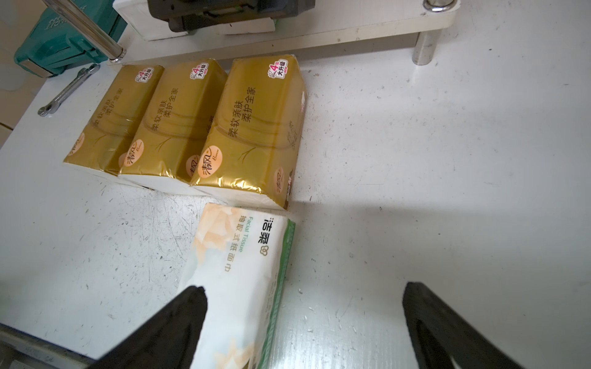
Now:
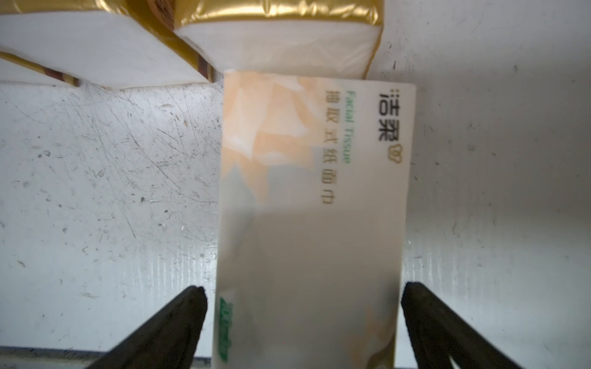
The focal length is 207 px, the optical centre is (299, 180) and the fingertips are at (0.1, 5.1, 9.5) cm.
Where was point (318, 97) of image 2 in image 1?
[236, 218]
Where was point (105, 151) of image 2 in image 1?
[153, 225]
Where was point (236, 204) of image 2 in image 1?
[191, 267]
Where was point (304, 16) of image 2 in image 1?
[233, 188]
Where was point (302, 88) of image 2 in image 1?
[231, 213]
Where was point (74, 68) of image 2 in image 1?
[153, 187]
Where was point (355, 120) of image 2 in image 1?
[249, 231]
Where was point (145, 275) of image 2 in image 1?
[145, 308]
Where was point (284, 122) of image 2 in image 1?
[218, 228]
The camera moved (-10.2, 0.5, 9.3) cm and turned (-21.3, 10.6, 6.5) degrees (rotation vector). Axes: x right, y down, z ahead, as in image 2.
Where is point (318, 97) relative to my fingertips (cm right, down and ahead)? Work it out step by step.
Same point in image 1: (236, 218)
Lens distortion: small
Without the rotation = (236, 218) rotated by (21.3, -10.6, -6.5) degrees = (192, 150)
Disparity in x = 192 - 318 = -126 px
Pixels from centre = 192 - 299 = -107 px
Depth = (focal length · move right - pixels from centre · move ahead) / disparity = (207 · (-10.2) - (-107) · 9.3) / (-126) = (-2111.4 - (-995.1)) / (-126) = -1116.3 / (-126) = 8.9 cm
Right of the camera ≈ 0.8 cm
Down from the camera ≈ -3.3 cm
From the fingertips = (right, down, depth) - fingertips = (0.8, -3.3, 8.9) - (0.1, 5.1, 9.5) = (0.7, -8.4, -0.6) cm
Is that point where the fingertips would close? no
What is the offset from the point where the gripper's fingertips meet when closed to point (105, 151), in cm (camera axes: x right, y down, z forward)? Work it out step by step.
Same point in image 1: (153, 225)
Lens distortion: small, but non-square pixels can throw off triangulation
Depth ≈ 16.1 cm
Right of the camera ≈ -15.2 cm
Down from the camera ≈ -2.1 cm
From the fingertips = (right, down, depth) - fingertips = (-15.2, -2.1, 16.1) - (0.1, 5.1, 9.5) = (-15.3, -7.2, 6.6) cm
Is that point where the fingertips would close? no
